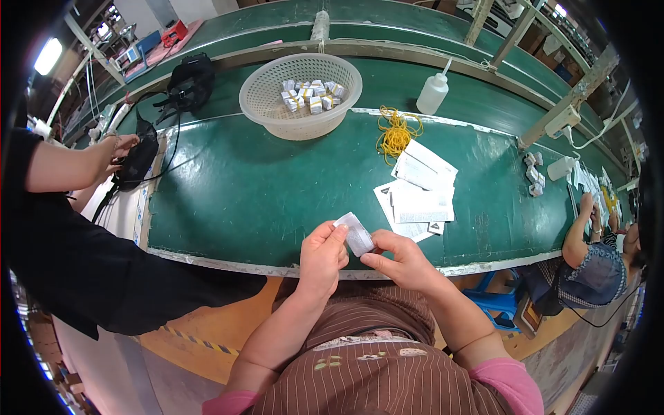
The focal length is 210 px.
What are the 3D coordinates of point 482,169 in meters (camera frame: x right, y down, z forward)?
(0.418, -0.113, 0.468)

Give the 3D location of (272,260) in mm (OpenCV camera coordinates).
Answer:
(-121, 104, 431)

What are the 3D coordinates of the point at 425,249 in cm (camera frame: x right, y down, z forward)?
(21.2, 8.4, 43.6)

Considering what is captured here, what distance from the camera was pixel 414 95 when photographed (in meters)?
0.536

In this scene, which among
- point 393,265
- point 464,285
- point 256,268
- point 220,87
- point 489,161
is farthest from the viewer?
point 464,285

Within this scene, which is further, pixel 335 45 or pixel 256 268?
pixel 335 45

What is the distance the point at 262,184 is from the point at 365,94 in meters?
0.385

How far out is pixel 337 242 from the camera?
301 millimetres

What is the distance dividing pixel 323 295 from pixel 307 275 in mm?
40

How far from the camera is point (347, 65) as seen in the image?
43.3cm

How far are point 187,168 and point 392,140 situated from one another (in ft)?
1.771

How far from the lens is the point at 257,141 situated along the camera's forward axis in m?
0.496

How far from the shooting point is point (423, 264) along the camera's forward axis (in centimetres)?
27.8

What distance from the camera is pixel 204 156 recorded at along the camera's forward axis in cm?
49.0

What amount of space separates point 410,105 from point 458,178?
0.808ft

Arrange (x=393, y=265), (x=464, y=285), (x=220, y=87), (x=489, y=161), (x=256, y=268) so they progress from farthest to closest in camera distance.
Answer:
(x=464, y=285)
(x=220, y=87)
(x=489, y=161)
(x=256, y=268)
(x=393, y=265)

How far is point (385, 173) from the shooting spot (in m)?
0.469

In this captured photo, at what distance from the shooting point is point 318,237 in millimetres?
312

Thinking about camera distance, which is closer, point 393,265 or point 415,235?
point 393,265

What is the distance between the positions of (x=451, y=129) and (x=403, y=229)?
1.084 ft

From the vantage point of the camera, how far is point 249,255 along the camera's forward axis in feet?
1.428

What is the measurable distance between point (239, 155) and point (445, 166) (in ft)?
1.684

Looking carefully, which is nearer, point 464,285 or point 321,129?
point 321,129
